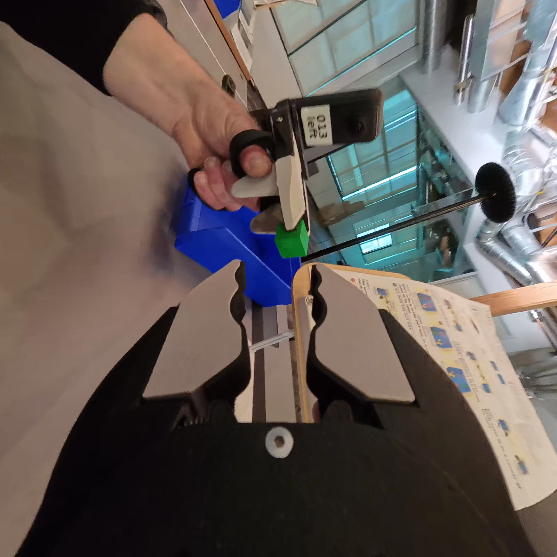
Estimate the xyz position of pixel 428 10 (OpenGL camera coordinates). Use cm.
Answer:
(206.4, 369.7, -322.4)

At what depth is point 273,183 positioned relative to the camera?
0.598ft

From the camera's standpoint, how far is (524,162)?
235.9cm

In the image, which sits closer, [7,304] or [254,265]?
[7,304]

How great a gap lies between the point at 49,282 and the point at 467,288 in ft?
14.657

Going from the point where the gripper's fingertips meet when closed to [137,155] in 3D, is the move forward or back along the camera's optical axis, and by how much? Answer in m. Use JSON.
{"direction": "forward", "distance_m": 0.196}

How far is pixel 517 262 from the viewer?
2.855 metres

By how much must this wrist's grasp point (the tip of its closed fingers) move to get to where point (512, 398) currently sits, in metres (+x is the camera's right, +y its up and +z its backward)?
(0.361, -0.193, -0.217)

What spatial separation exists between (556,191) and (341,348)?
4.168 m

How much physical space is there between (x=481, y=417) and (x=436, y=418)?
347 mm

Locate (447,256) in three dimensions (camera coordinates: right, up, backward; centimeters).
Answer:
(329.6, 43.3, -455.8)

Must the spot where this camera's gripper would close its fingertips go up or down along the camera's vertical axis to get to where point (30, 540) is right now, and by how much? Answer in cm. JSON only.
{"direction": "down", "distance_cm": 5.3}

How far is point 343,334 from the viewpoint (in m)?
0.082

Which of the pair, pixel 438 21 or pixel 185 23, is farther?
pixel 438 21

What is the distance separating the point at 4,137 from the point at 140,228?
13.3 cm

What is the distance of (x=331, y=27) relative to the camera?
3.817m

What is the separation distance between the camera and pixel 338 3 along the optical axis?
11.799 feet

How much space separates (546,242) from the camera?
281.8 cm

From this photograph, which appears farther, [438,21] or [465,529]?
[438,21]

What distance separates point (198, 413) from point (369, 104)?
270 millimetres

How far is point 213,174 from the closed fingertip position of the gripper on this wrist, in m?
0.142

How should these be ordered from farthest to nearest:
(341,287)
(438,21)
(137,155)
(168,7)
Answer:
(438,21), (168,7), (137,155), (341,287)

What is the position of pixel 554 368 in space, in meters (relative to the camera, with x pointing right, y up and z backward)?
(2.966, -0.969, -2.514)

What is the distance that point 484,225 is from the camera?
2.988 meters

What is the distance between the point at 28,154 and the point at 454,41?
5.712 meters

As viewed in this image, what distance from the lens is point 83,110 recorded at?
28.5cm

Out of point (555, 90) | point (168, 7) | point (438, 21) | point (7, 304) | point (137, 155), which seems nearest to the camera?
point (7, 304)
